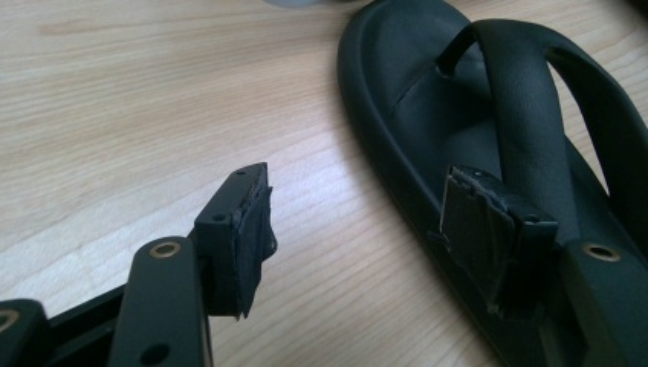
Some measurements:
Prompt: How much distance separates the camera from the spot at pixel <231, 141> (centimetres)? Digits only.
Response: 15.8

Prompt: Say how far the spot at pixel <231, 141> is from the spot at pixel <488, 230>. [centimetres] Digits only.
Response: 11.8

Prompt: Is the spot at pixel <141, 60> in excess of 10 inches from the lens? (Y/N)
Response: N.

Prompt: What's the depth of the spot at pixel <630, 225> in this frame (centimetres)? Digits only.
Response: 16.6

